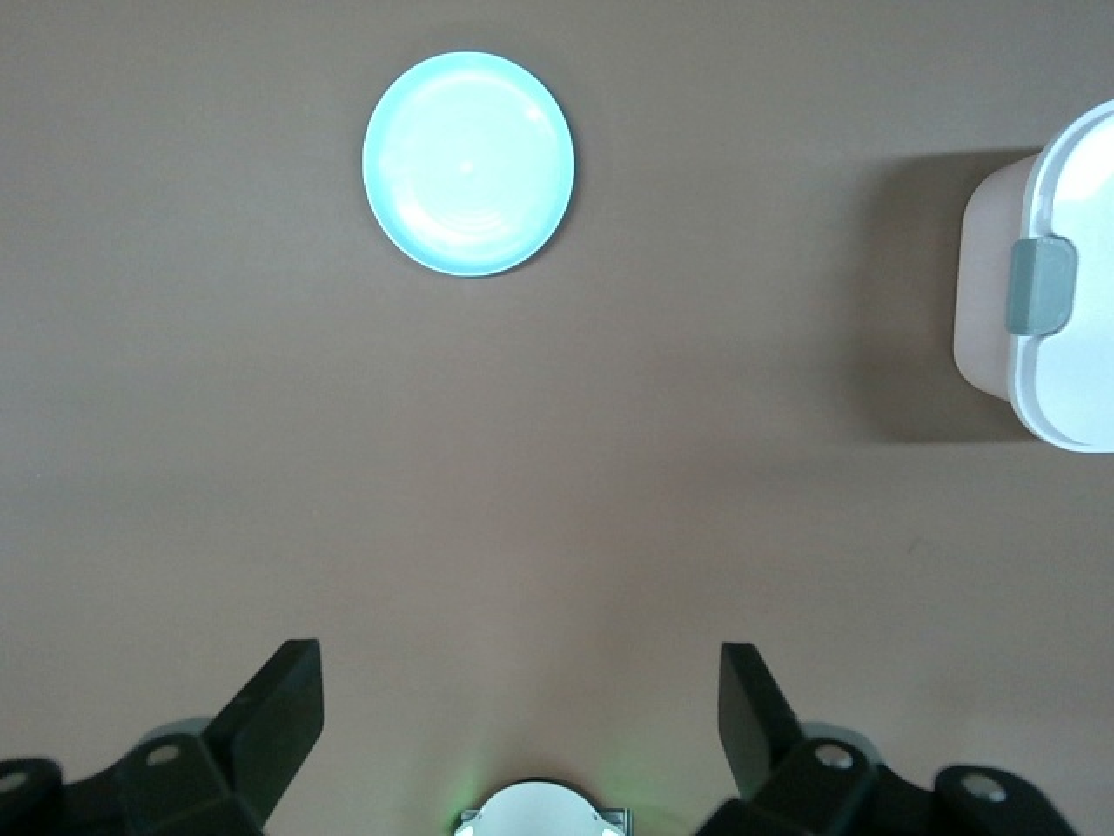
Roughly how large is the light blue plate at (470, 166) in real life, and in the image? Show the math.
Real size ≈ 18.6 cm
Edges: (468, 53), (468, 276)
Size in pixels = 276 - 53 = 223 px
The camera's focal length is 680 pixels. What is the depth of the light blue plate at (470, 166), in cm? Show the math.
Distance = focal length * real size / size in pixels = 680 * 18.6 / 223 = 56.7 cm
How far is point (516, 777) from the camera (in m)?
0.733
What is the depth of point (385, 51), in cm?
58.5
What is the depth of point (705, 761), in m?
0.718
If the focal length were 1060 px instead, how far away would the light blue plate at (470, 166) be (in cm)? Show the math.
Distance = focal length * real size / size in pixels = 1060 * 18.6 / 223 = 88.4 cm
